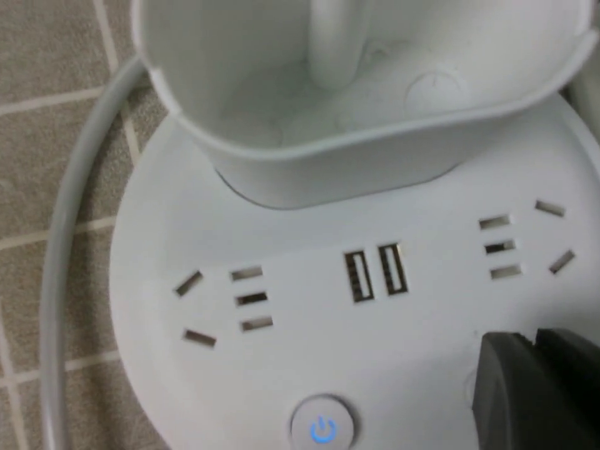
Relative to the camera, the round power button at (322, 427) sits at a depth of 0.140 m.
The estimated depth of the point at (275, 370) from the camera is 0.144 m.
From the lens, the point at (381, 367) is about 0.144 m away.
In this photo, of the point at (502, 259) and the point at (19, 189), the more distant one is the point at (19, 189).
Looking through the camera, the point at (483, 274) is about 0.148 m away.
